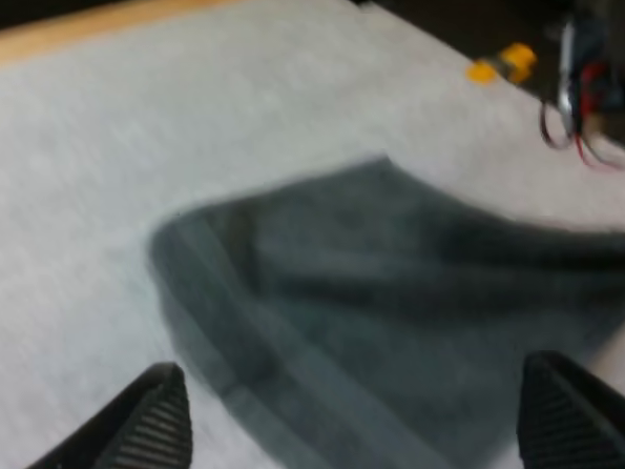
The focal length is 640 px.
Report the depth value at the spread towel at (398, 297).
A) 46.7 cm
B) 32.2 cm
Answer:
A
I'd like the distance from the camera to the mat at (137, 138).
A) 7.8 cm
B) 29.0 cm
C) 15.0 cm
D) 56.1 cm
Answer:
D
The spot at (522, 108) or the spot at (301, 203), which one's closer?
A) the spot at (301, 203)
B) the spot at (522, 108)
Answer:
A
